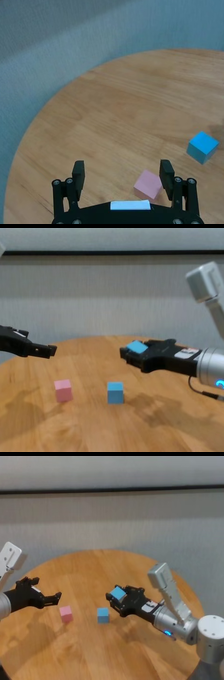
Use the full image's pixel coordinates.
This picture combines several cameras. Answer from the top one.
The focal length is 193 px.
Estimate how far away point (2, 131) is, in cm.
43.8
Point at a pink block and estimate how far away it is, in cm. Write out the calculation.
Position in the image: (147, 185)
Edges: (137, 180), (158, 192)
Apparent size = sqrt((158 - 137)**2 + (192 - 180)**2) = 24 px
Physical size ~ 3.0 cm
Depth = focal length * physical size / apparent size = 193 * 3.0 / 24 = 24.1 cm
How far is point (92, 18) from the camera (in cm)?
44.3
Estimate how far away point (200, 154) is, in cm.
28.0
